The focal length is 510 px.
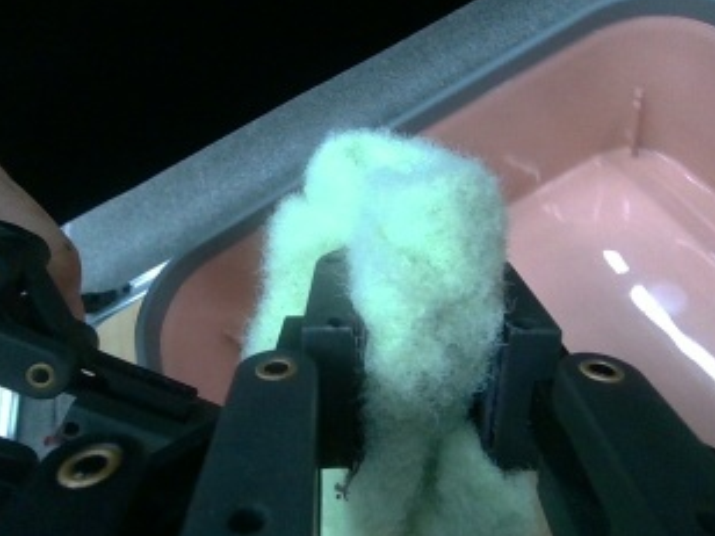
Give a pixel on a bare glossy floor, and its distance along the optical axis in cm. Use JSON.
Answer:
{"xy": [681, 223], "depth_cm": 23.6}

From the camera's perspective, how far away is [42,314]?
99mm

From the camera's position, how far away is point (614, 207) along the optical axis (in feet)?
0.827

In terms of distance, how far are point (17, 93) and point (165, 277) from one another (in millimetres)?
255

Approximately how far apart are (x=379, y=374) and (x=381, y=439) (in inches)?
0.47

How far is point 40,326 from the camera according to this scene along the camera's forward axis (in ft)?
0.329

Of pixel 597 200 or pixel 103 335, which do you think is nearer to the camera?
pixel 597 200

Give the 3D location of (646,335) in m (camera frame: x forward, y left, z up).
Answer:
(0.218, -0.126, -0.029)

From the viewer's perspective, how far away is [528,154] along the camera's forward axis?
0.253m

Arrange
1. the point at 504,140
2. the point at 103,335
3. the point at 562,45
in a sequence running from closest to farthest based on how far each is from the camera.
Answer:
the point at 562,45 → the point at 504,140 → the point at 103,335

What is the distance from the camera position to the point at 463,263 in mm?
76

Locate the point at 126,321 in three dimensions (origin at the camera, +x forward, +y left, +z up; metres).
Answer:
(0.336, 0.154, -0.036)

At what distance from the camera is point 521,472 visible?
78 millimetres

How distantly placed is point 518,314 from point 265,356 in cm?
3.9

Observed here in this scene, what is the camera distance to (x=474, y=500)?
0.079 m

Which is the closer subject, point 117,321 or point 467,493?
point 467,493

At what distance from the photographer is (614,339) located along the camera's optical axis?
0.223 m

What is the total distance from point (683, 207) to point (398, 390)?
224mm
